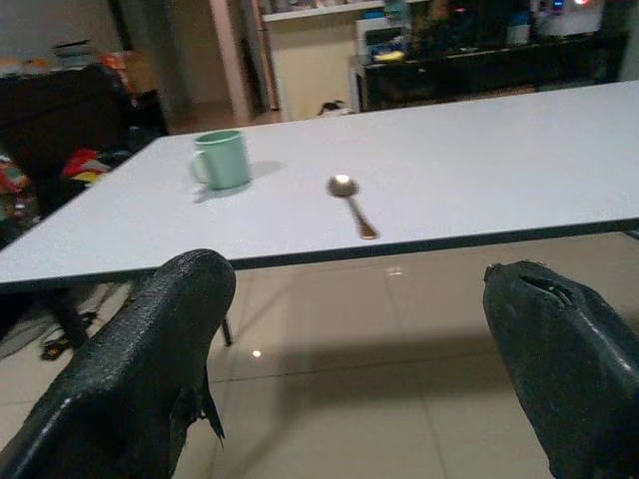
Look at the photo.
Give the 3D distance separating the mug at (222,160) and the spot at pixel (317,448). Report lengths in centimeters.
Approx. 67.9 cm.
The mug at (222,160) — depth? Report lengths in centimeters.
Approx. 58.1 cm.
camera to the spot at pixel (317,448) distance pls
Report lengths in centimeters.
Approx. 90.7 cm.
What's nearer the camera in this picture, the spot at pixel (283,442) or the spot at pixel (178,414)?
The spot at pixel (178,414).
